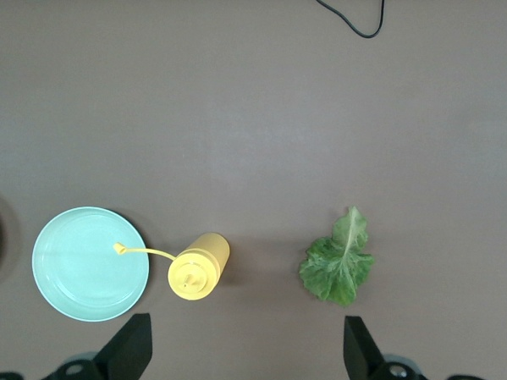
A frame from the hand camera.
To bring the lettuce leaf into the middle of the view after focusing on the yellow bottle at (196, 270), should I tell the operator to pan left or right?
Right
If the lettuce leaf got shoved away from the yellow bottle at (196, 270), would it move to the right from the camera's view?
Yes
